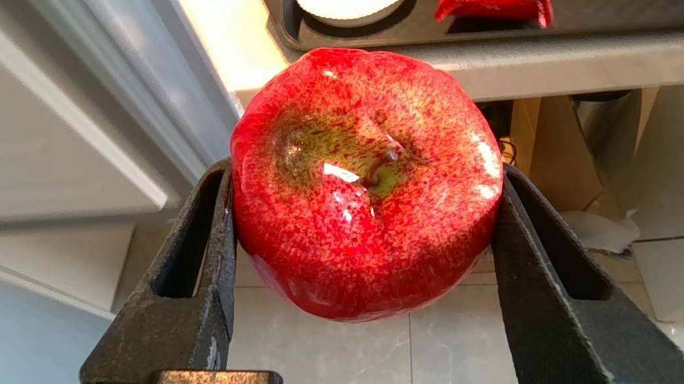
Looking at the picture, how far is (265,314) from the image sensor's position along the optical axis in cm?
112.2

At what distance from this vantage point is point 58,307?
0.820 m

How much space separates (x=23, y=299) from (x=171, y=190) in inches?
26.20

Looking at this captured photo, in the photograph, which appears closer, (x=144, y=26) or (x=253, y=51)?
(x=144, y=26)

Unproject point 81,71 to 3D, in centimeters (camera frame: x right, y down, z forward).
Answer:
(-13.5, -6.3, 21.3)

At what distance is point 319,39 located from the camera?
385 mm

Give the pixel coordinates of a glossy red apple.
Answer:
[366,223]

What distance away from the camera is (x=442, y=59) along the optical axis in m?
0.349

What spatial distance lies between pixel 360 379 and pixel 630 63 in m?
0.908

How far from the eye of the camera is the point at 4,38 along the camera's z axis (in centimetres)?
18.9

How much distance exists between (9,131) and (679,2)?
18.27 inches

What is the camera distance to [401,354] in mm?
1046

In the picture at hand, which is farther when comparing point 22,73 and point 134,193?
point 134,193

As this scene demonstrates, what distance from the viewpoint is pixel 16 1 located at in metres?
0.176

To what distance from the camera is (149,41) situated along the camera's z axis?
23.1 cm

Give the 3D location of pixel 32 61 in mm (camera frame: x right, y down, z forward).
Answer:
(-153, -65, 202)

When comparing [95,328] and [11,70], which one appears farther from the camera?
[95,328]

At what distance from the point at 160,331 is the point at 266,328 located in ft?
3.618

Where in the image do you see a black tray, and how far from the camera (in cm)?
(563,10), 32.7 cm
